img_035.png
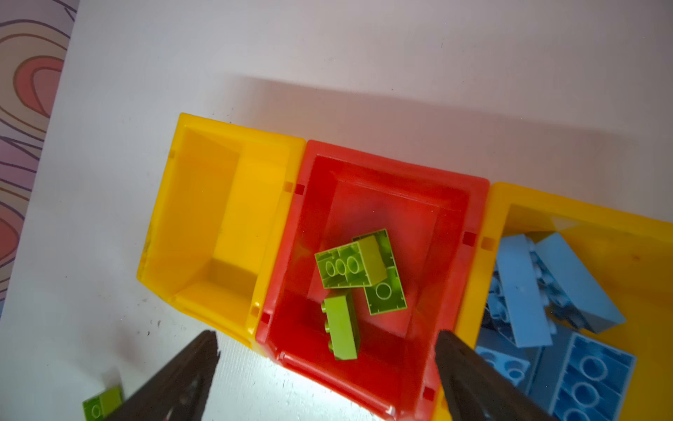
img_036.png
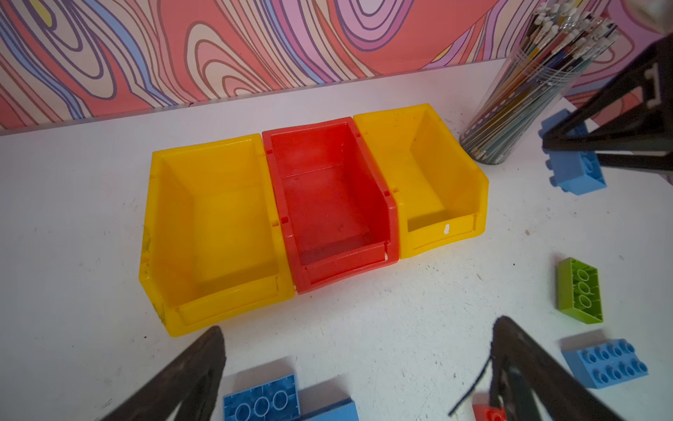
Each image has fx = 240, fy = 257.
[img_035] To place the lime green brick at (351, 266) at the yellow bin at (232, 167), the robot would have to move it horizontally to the left in the image.
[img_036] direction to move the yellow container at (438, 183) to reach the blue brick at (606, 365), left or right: right
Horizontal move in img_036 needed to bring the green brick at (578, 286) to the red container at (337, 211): left.
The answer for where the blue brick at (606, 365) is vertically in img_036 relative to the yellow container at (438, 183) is down.
